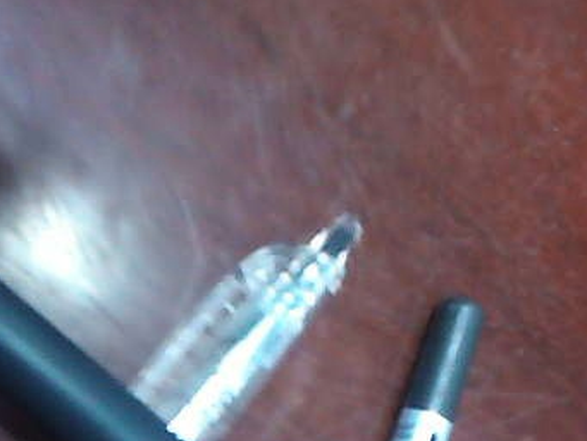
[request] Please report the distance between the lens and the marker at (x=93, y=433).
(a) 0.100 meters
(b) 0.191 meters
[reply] a
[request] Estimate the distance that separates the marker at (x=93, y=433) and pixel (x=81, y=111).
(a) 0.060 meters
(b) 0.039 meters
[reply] a
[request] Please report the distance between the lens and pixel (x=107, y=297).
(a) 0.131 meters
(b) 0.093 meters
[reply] a
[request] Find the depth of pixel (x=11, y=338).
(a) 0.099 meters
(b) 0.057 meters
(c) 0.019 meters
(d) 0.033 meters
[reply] a
